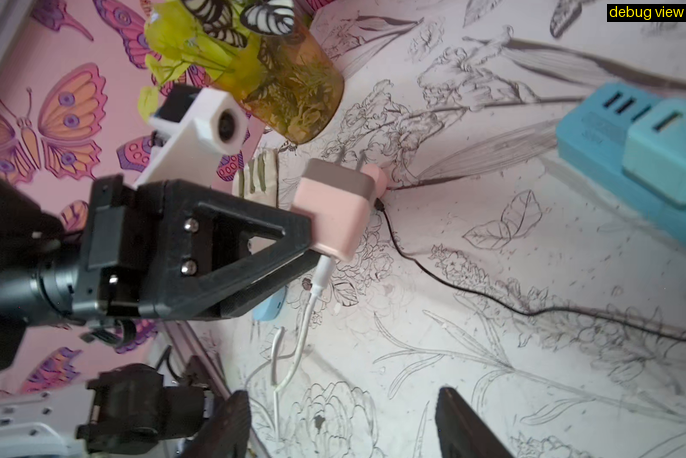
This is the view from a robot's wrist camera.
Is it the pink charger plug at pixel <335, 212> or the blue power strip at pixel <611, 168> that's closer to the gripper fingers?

The pink charger plug.

